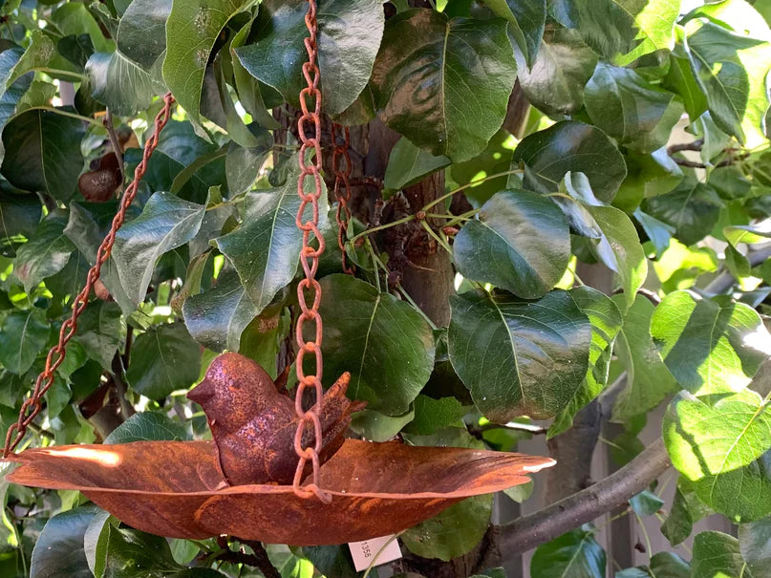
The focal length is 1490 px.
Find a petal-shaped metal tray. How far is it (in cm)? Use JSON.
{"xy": [270, 511], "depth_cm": 58.2}
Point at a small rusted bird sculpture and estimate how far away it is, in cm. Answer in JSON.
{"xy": [264, 420], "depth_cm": 63.4}
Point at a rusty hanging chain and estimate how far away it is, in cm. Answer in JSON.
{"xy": [310, 121], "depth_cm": 67.4}
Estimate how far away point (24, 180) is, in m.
0.950
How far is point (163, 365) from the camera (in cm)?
98.3
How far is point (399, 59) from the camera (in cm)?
70.9
